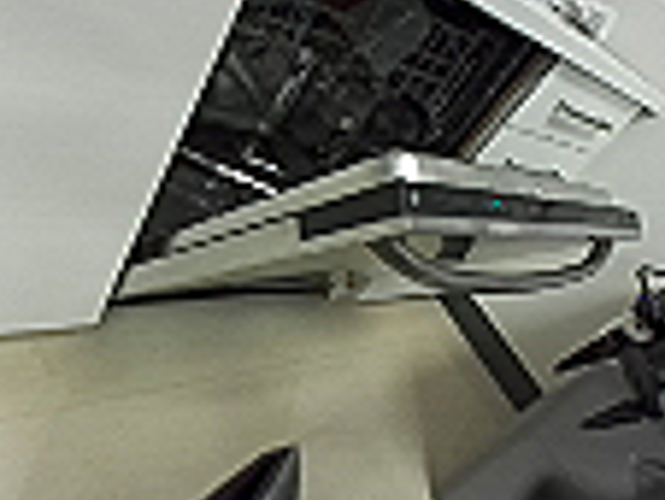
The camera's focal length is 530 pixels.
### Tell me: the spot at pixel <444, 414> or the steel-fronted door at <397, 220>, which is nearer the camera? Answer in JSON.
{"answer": "steel-fronted door at <397, 220>"}

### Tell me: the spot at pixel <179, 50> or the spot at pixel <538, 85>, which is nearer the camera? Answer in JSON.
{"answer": "spot at pixel <179, 50>"}

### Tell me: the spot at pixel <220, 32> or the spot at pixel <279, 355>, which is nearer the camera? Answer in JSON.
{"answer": "spot at pixel <220, 32>"}

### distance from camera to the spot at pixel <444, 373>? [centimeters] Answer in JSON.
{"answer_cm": 153.3}

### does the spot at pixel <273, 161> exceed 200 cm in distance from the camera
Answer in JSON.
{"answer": false}

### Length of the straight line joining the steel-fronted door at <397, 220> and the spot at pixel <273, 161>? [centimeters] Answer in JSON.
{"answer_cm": 103.3}

